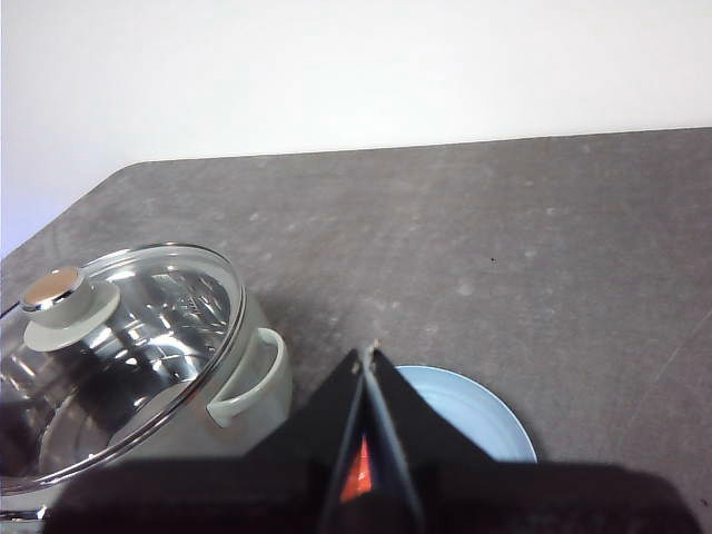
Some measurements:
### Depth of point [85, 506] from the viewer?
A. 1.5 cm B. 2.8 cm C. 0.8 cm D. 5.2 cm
D.

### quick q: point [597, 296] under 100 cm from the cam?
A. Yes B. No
A.

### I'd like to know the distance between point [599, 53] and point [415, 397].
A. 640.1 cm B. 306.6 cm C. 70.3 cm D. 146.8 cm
C.

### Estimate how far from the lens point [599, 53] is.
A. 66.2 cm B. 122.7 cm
A.

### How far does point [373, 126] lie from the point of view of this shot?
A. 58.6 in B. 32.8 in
B.

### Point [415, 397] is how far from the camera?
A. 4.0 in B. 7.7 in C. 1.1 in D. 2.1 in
A.

